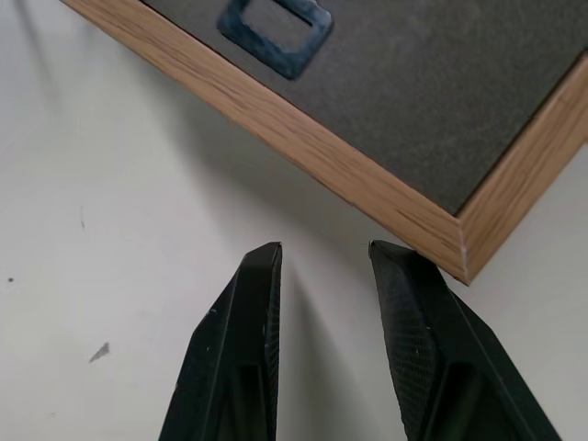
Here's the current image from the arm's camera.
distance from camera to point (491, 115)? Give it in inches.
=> I'd estimate 3.1 in.
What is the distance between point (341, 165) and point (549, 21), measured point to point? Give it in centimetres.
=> 5.5 cm or so.
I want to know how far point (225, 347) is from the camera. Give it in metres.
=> About 0.063 m from the camera.
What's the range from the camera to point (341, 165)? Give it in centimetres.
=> About 7.7 cm from the camera.
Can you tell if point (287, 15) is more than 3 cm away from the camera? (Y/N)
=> Y.
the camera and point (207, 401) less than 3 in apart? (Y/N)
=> Y.
